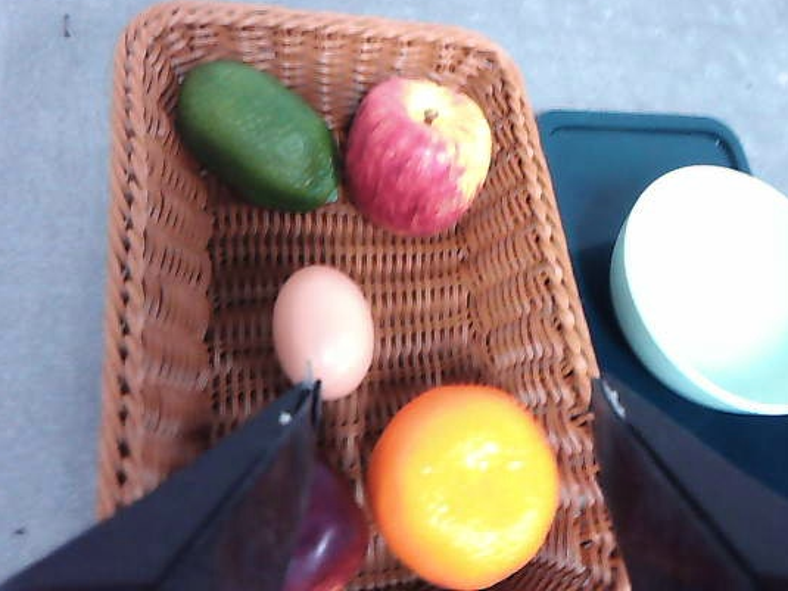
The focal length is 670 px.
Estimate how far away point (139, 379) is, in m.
0.240
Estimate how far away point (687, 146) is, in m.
0.470
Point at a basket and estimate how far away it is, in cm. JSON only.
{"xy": [475, 302], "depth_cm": 35.5}
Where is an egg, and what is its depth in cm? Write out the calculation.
Location: (323, 326)
Opposite edges: (323, 266), (323, 398)
Apparent size = 398 - 266 = 132 px
Real size ~ 5.9 cm
Depth = focal length * real size / apparent size = 670 * 5.9 / 132 = 29.9 cm
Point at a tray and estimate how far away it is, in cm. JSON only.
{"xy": [606, 155], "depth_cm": 44.4}
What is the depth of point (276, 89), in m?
0.310
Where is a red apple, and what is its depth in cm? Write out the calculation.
Location: (419, 155)
Opposite edges: (388, 227), (444, 86)
Apparent size = sqrt((444 - 388)**2 + (227 - 86)**2) = 152 px
Real size ~ 7.5 cm
Depth = focal length * real size / apparent size = 670 * 7.5 / 152 = 33.1 cm
